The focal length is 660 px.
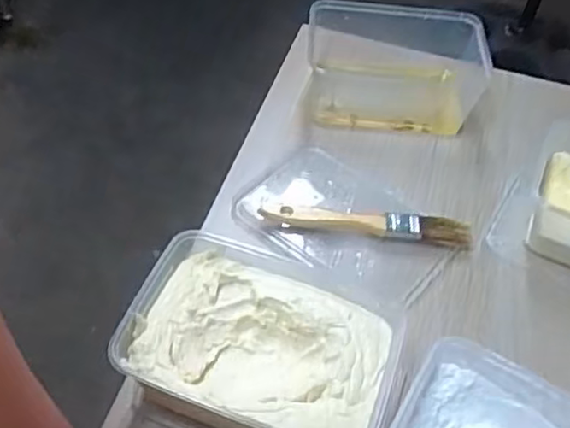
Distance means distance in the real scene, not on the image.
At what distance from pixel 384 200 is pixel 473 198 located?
3.20 inches

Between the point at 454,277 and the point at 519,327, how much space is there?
0.062 m

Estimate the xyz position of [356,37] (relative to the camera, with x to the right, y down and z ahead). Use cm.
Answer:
(7.8, -19.2, 72.2)

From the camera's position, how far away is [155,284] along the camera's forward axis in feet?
1.456

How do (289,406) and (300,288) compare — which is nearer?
(289,406)

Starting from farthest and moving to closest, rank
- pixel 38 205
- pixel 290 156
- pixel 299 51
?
pixel 38 205 > pixel 299 51 > pixel 290 156

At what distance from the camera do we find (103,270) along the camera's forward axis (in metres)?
1.335

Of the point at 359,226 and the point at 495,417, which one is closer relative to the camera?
the point at 495,417

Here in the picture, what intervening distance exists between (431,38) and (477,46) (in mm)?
47

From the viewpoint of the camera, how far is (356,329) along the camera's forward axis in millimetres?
437

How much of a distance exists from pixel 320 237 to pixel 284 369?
15.4cm

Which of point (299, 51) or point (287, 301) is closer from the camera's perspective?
point (287, 301)

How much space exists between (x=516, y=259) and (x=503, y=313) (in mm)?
57

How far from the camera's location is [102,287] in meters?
1.321

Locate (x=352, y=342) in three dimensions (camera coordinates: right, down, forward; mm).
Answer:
(44, 83, 428)

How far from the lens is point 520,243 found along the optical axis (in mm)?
570

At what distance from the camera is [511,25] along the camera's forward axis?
2057 mm

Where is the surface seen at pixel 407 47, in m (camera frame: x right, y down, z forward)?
(0.133, -0.182, 0.728)

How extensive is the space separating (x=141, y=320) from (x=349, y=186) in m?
0.253

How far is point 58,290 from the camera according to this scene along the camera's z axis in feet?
4.320

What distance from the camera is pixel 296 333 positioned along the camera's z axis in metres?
0.444

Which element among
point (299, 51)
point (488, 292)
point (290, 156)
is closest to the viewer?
point (488, 292)

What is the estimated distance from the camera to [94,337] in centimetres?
128.7
